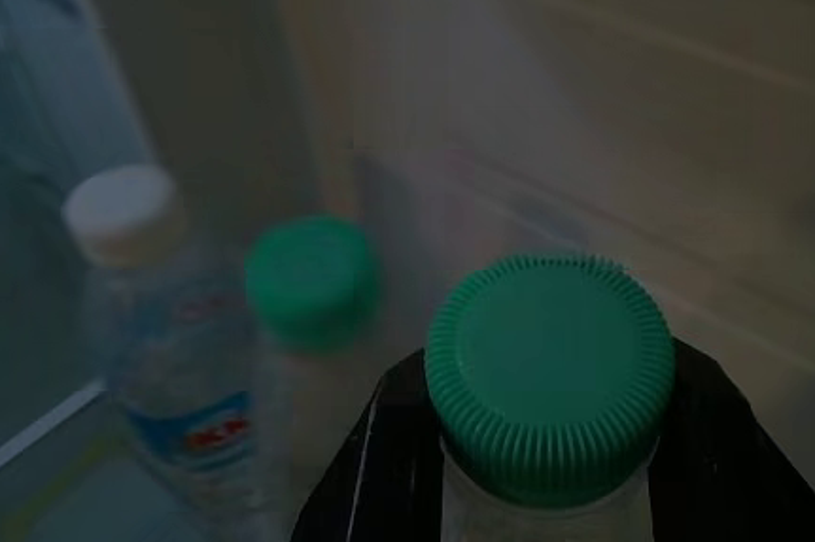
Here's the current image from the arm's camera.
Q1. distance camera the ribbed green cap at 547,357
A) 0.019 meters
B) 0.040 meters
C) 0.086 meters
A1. C

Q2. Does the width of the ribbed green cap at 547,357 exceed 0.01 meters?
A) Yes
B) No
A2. A

